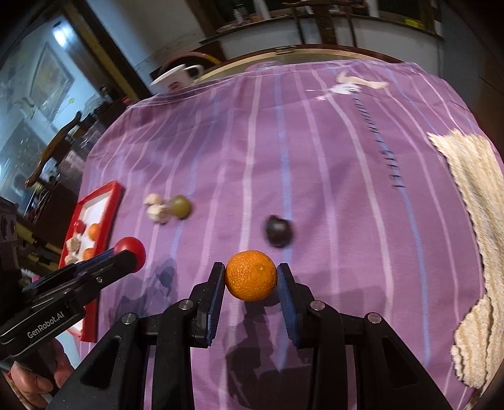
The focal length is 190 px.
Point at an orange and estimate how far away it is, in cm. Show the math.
Location: (251, 272)
Opposite edges: (250, 250), (250, 301)
Span in pixels = 301 − 250 = 51 px
Physical span ≈ 3.2 cm
Depth = focal length × physical span / span in pixels = 190 × 3.2 / 51 = 11.9 cm
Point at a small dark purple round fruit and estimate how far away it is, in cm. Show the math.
Location: (279, 229)
Opposite edges: (273, 246), (283, 219)
Span in pixels = √((283 − 273)² + (246 − 219)²) = 29 px
Physical span ≈ 2.6 cm
Depth = focal length × physical span / span in pixels = 190 × 2.6 / 29 = 17.0 cm
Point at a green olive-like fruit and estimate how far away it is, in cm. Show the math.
Location: (181, 207)
Opposite edges: (174, 215), (186, 197)
Span in pixels = √((186 − 174)² + (215 − 197)²) = 22 px
Physical span ≈ 2.5 cm
Depth = focal length × physical span / span in pixels = 190 × 2.5 / 22 = 21.6 cm
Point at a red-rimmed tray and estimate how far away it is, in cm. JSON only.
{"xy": [98, 207], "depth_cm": 34.1}
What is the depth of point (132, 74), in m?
1.133
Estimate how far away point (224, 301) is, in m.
0.161
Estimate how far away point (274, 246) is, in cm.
17.4
